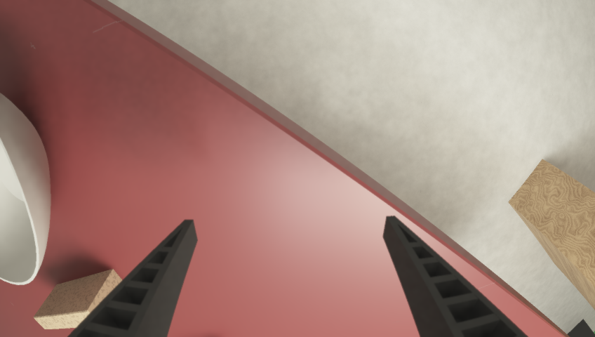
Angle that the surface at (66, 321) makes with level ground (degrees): 0
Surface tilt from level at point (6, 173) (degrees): 0
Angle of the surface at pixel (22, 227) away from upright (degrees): 40
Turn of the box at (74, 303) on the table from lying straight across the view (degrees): 22
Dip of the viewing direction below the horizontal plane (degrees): 67
